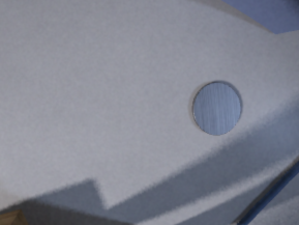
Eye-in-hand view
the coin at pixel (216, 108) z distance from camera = 10 cm
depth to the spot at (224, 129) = 10 cm
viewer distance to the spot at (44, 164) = 9 cm
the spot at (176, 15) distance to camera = 9 cm
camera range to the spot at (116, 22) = 9 cm
